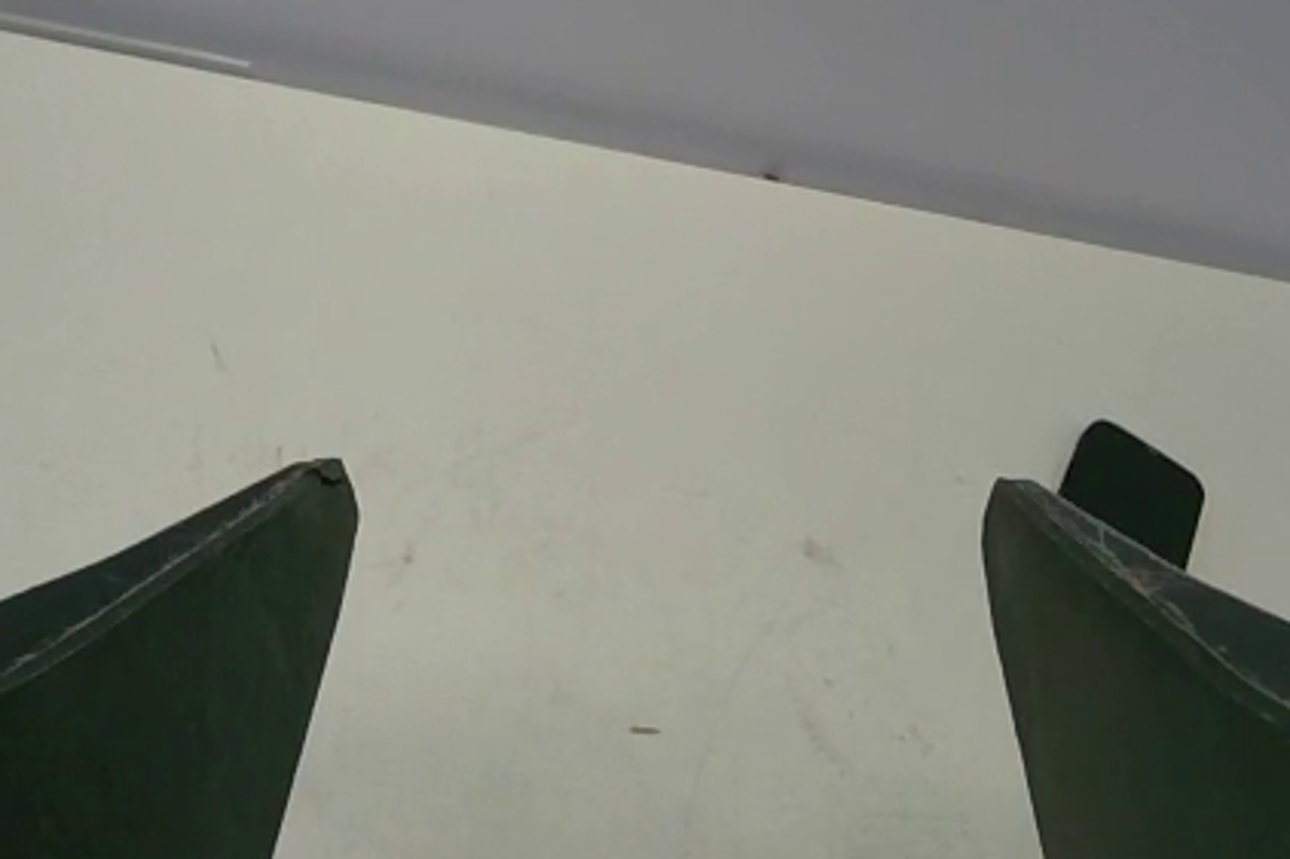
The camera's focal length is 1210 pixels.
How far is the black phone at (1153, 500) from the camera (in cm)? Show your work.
Physical size ≈ 7.8 cm
Opposite edges: (1075, 452), (1197, 527)
Size in the image = √((1197 − 1075)² + (527 − 452)²) = 143 px
Depth = focal length × physical size ÷ size in the image = 1210 × 7.8 ÷ 143 = 66.0 cm
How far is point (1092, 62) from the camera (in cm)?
69.7
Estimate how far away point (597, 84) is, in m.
0.69
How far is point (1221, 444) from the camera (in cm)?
71.2
